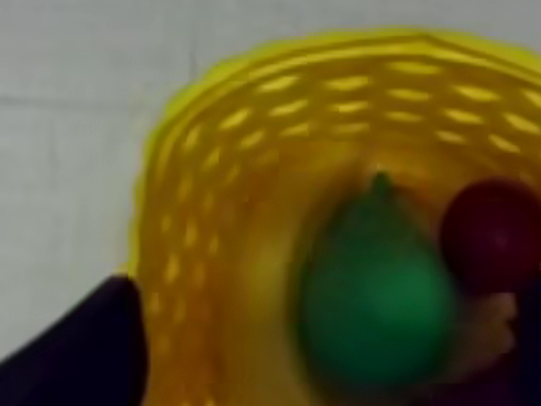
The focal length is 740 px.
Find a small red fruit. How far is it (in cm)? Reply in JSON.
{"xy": [494, 233], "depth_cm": 28.8}
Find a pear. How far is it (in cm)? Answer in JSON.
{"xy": [366, 331], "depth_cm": 26.9}
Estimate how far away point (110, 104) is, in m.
0.338
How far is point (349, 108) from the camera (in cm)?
28.2
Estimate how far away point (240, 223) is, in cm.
29.1
